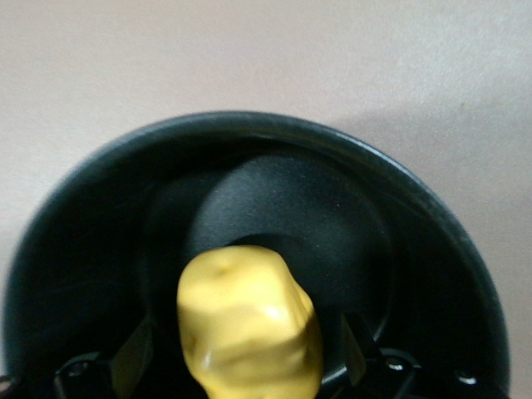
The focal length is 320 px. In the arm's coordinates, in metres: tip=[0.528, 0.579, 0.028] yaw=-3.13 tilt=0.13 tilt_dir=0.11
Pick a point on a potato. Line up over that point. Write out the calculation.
Potato: at (250, 328)
Spot straight below the gripper: (246, 317)
Gap right in the image ≈ 0.006 m
Gap up in the image ≈ 0.007 m (as if seen from straight overhead; perspective puts the point's pixel below the landing spot)
Image right, in the arm's axes = (cos(yaw), sin(yaw)) = (cos(-3.13), sin(-3.13)) = (-1.000, -0.012)
Image up, in the arm's axes = (-sin(yaw), cos(yaw)) = (0.012, -1.000)
Move = gap right · image right + gap up · image up = 0.006 · (-1.000, -0.012) + 0.007 · (0.012, -1.000) = (-0.006, -0.007) m
New position = tip + move = (0.528, 0.579) + (-0.006, -0.007) = (0.522, 0.572) m
Distance to move = √((-0.006)² + (-0.007)²) = 0.009 m
Already lined up (within 0.02 m)? 0.009 < 0.02, so yes
